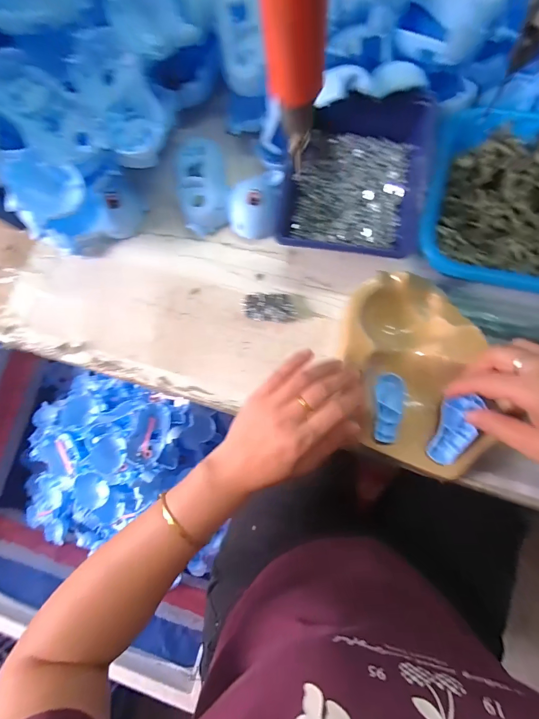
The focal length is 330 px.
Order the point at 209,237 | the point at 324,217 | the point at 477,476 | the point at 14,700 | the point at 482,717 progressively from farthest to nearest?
the point at 209,237 > the point at 324,217 > the point at 477,476 > the point at 14,700 > the point at 482,717

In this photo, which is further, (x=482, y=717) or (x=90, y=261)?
(x=90, y=261)

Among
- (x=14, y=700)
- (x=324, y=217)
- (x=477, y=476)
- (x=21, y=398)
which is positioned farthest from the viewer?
(x=21, y=398)

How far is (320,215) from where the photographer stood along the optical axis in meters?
0.380

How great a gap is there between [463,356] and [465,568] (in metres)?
0.348

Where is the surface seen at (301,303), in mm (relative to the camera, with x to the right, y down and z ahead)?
(38, -65, 384)

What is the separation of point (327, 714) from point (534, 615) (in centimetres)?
107.2

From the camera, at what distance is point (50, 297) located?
0.417m

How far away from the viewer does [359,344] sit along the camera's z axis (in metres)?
0.319

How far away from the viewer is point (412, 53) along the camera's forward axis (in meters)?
0.326

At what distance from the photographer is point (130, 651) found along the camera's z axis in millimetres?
604

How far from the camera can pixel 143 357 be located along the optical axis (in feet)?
1.295

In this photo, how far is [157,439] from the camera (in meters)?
0.647

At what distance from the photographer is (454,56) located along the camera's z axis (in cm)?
32.2

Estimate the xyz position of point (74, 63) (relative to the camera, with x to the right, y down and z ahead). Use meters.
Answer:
(-0.197, -0.300, 0.334)

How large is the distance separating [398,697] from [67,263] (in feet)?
1.692

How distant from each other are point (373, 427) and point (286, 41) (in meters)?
0.291

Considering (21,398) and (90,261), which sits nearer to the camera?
(90,261)

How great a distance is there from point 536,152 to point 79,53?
47.0cm

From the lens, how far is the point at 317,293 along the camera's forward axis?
0.384 meters

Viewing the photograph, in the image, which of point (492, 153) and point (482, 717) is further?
point (492, 153)

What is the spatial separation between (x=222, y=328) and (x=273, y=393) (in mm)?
145

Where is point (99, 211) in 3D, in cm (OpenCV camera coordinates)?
(-19.0, -16.6, 37.0)
